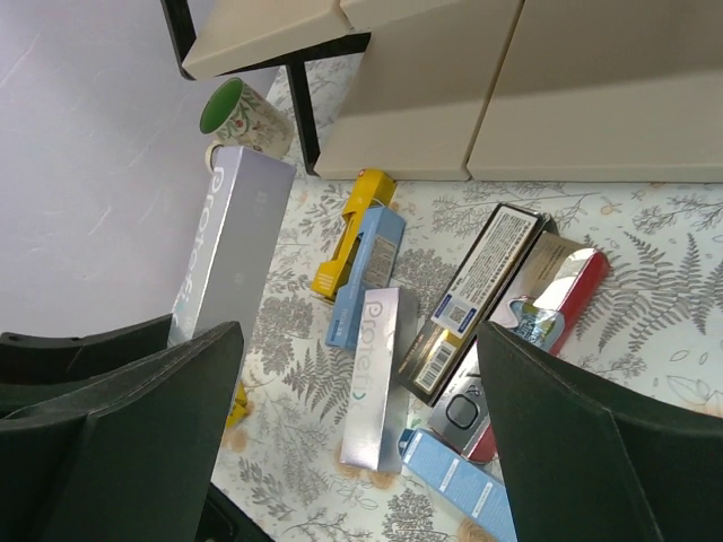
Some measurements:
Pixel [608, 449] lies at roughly 7 cm from the camera.
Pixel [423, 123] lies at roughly 51 cm from the camera.
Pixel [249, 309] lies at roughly 28 cm from the camera.
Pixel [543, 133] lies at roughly 41 cm from the camera.
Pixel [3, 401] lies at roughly 20 cm from the camera.
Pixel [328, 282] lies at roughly 50 cm from the camera.
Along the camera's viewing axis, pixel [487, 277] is 38 cm out.
